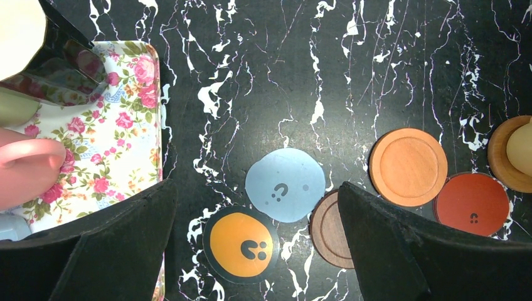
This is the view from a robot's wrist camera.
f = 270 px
- the light wooden coaster near (514, 179) distance along gripper axis: 3.7 in
- Euclidean distance to the floral tray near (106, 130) from fingertips: 9.2 in
- L/R of the yellow-orange coaster near (241, 238) w.r.t. gripper: left
- fingertips to the red coaster near (472, 204): 11.8 in
- left or right from the jaws to the light wooden coaster near (514, 179): right
- the yellow-orange coaster near (241, 238) forward distance from tips along the gripper's axis: 1.5 in
